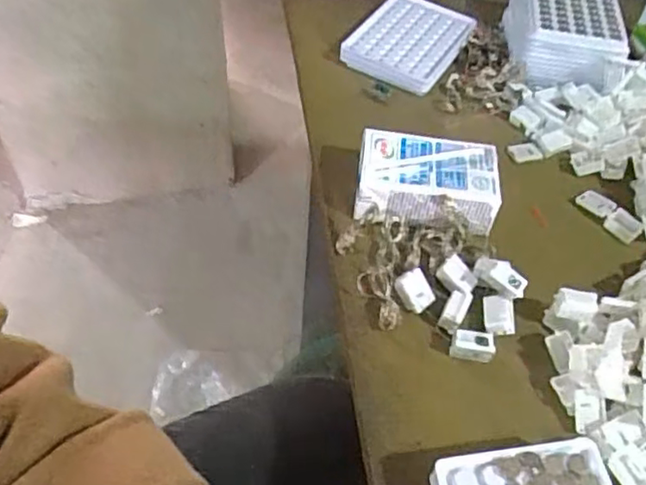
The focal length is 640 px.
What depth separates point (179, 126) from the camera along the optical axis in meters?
1.226

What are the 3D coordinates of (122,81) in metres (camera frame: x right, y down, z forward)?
(-0.353, -0.283, 1.128)

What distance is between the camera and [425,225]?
0.480 m

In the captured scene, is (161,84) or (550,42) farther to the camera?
(161,84)

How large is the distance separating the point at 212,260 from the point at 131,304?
174mm

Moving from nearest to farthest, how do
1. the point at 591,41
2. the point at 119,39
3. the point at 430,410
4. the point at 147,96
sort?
the point at 430,410 < the point at 591,41 < the point at 119,39 < the point at 147,96

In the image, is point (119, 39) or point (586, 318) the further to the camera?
point (119, 39)

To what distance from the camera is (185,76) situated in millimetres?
1129

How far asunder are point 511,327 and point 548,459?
10.1 cm

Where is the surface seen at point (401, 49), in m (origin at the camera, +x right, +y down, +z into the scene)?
(0.074, -0.181, 0.599)

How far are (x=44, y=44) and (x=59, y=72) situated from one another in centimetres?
6.2

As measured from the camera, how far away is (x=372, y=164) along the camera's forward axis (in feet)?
1.578

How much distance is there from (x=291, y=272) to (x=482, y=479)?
88.1cm

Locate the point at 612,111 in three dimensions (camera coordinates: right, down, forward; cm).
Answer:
(24.4, -11.0, 53.4)

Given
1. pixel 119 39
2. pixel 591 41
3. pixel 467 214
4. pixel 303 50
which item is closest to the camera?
pixel 467 214

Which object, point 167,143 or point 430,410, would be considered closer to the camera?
point 430,410

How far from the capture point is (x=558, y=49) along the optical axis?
0.566 meters

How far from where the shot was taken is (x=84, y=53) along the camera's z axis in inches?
42.08

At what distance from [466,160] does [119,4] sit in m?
0.716

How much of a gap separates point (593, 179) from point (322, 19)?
297 millimetres

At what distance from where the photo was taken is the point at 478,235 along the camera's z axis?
0.477 metres

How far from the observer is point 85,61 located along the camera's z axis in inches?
42.65

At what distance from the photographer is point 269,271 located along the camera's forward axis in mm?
1237
